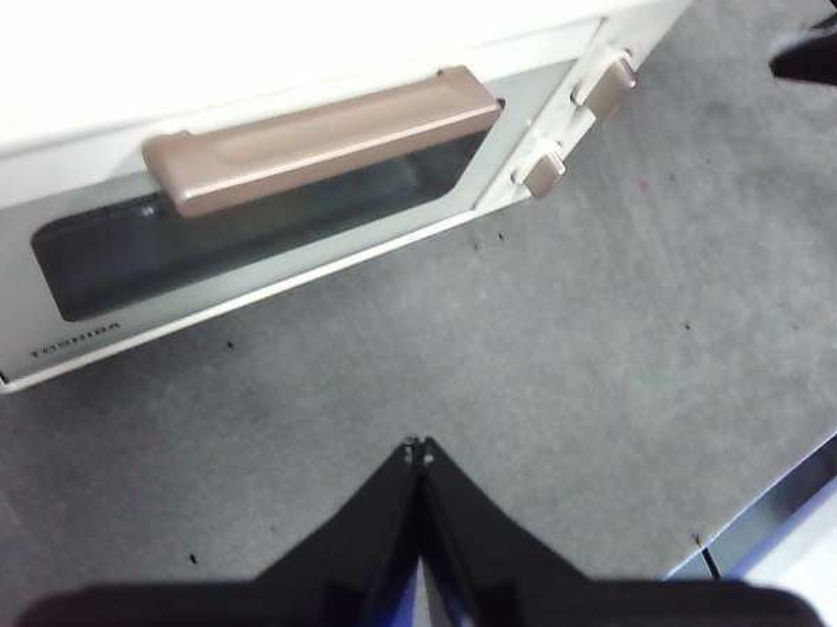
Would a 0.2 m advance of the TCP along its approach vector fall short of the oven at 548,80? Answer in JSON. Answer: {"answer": true}
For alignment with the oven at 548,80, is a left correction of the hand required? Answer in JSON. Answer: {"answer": false}
